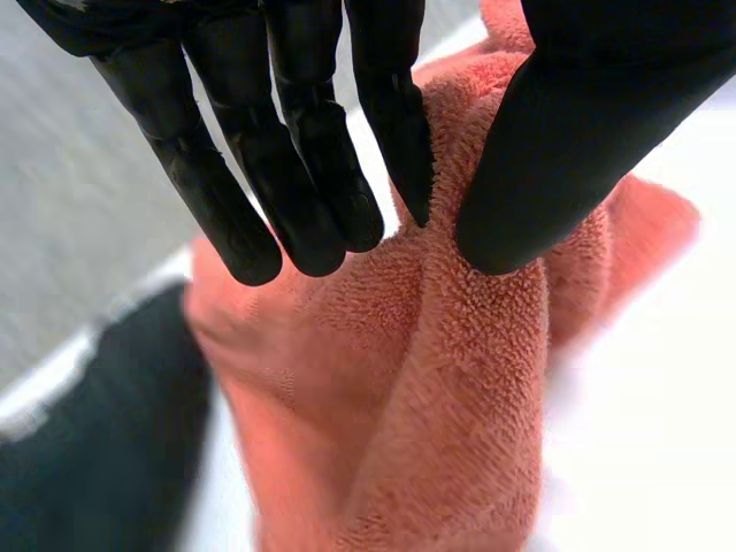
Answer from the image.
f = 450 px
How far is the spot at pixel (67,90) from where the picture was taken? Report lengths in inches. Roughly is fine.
21
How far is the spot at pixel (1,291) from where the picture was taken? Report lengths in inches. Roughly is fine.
21
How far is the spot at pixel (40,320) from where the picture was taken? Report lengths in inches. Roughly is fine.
23
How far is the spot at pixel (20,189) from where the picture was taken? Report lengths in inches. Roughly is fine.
21
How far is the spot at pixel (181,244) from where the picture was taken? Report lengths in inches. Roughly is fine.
26
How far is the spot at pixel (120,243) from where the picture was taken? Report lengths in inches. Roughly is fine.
24
